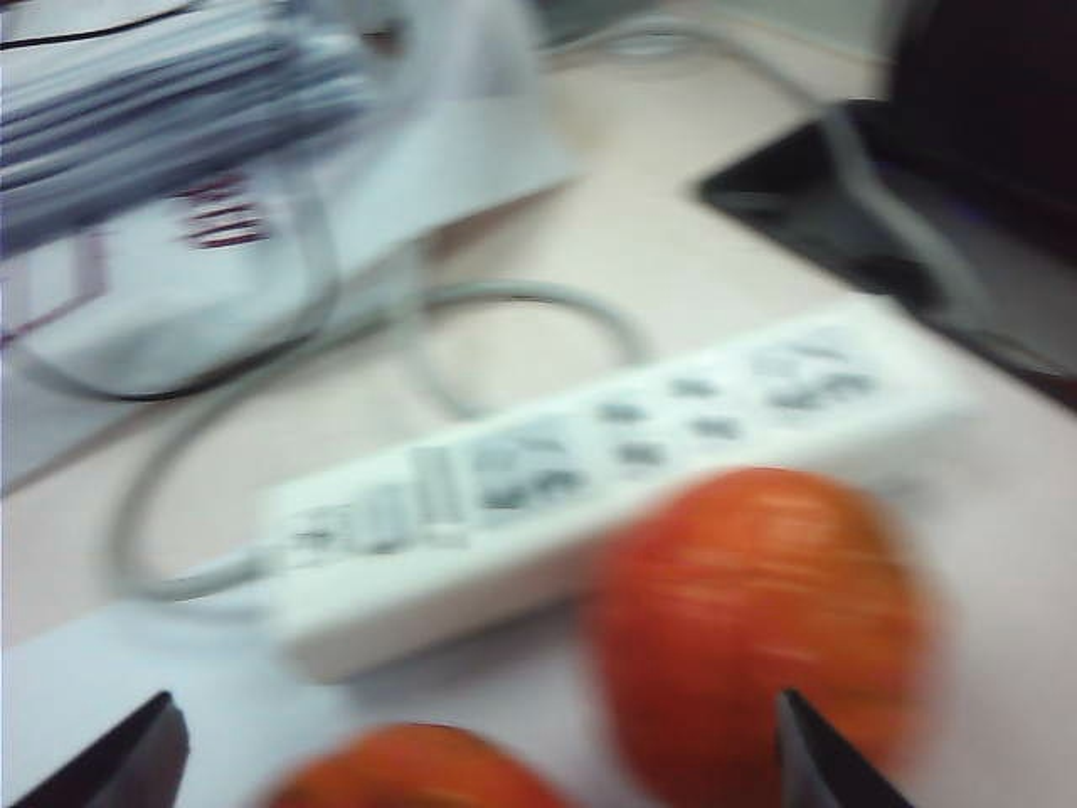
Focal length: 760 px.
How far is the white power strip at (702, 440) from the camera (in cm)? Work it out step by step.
Actual size ≈ 20.0 cm
Edges: (268, 597), (940, 355)
Apparent size = √((940 - 268)² + (597 - 355)²) = 714 px
Distance from the camera = focal length × actual size / apparent size = 760 × 20.0 / 714 = 21.3 cm
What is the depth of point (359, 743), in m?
0.146
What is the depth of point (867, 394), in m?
0.218
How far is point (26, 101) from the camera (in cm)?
34.3
